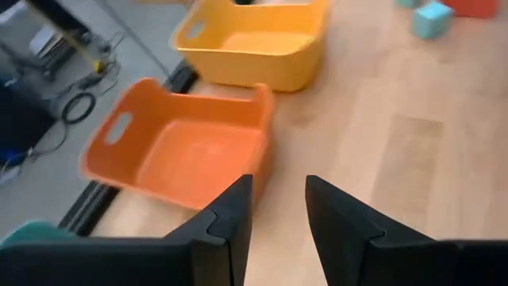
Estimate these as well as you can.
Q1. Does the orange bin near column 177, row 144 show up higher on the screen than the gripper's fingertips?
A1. Yes.

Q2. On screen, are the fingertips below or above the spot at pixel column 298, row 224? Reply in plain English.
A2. In the photo, the fingertips are above the spot at pixel column 298, row 224.

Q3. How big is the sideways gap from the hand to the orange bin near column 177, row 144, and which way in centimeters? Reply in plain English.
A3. 12.2 centimeters to the left, more or less.

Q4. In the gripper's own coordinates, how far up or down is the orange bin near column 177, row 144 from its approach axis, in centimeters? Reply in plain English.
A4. Shift 6.6 centimeters down.

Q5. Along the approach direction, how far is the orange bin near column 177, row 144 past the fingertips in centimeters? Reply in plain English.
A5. Close to 24.3 centimeters.

